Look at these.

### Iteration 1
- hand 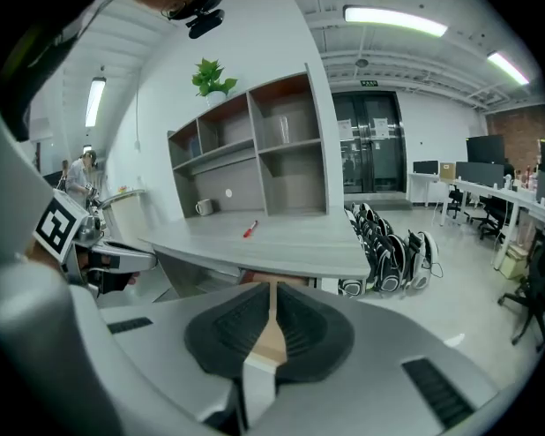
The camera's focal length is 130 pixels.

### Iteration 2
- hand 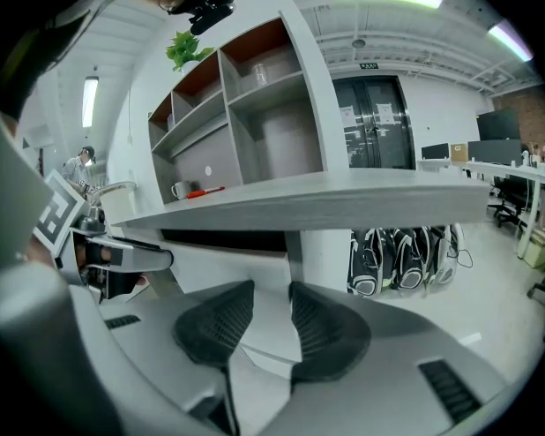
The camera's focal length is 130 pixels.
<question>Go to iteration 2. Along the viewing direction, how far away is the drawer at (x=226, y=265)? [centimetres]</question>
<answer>The photo places the drawer at (x=226, y=265) at a depth of 11.0 cm.</answer>
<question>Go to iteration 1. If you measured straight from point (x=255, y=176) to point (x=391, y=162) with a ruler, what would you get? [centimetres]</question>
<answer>The straight-line distance between point (x=255, y=176) and point (x=391, y=162) is 336.7 cm.</answer>
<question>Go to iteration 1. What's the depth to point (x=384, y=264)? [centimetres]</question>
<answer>The depth at point (x=384, y=264) is 69.7 cm.</answer>
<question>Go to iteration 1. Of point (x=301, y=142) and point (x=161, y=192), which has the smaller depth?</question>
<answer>Of point (x=301, y=142) and point (x=161, y=192), the camera is closer to point (x=301, y=142).</answer>
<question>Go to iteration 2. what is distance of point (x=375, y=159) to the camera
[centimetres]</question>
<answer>The distance between the camera and point (x=375, y=159) comes out to 228.0 cm.</answer>
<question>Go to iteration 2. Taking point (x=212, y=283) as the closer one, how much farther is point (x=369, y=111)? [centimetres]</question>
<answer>The distance from the camera to point (x=369, y=111) minus the distance to point (x=212, y=283) comes out to 183.0 cm.</answer>
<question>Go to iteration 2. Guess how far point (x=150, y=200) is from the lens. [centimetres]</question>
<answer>Seen from the camera, point (x=150, y=200) lies at a depth of 102.1 cm.</answer>
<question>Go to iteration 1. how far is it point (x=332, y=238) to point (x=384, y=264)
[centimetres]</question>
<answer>In the real scene, point (x=332, y=238) and point (x=384, y=264) are separated by 74.9 cm, point to point.</answer>
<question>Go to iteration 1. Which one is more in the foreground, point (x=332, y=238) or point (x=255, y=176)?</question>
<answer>Depth-wise, of point (x=332, y=238) and point (x=255, y=176), the nearer is point (x=332, y=238).</answer>
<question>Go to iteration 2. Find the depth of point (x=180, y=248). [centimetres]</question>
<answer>Measured from the camera, point (x=180, y=248) is 13.0 cm away.</answer>
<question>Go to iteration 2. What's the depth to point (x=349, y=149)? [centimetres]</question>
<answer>Along the camera's viewing axis, point (x=349, y=149) is 243.4 cm out.</answer>
